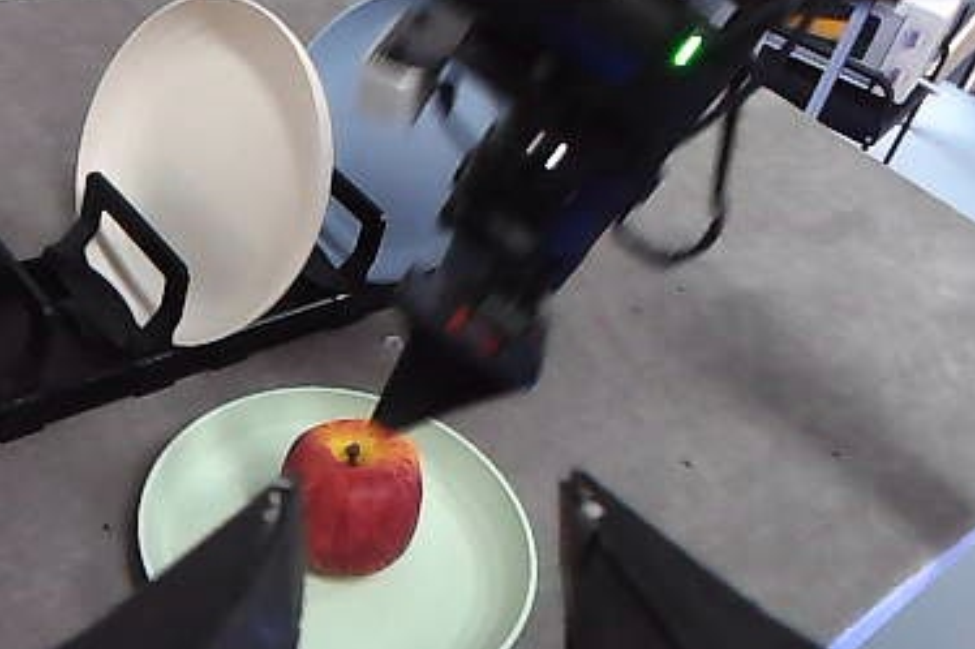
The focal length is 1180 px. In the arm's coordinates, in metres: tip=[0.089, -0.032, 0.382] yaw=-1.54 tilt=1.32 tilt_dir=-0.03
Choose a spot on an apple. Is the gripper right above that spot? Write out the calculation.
Apple: at (361, 491)
Spot straight below the gripper: below the picture
Gap right in the picture ≈ 0.040 m
Gap up in the picture ≈ 0.314 m
Picture right, in the arm's axes = (cos(yaw), sin(yaw)) = (cos(-1.54), sin(-1.54)) = (0.031, -1.000)
Picture up, in the arm's axes = (-sin(yaw), cos(yaw)) = (1.000, 0.031)
Move = gap right · picture right + gap up · picture up = 0.040 · (0.031, -1.000) + 0.314 · (1.000, 0.031) = (0.315, -0.030) m
Target = tip + move = (0.089, -0.032) + (0.315, -0.030) = (0.404, -0.062) m
Length of the move = √(0.315² + (-0.030)²) = 0.316 m
Lined up (within 0.02 m)? 0.316 ≥ 0.02, so no
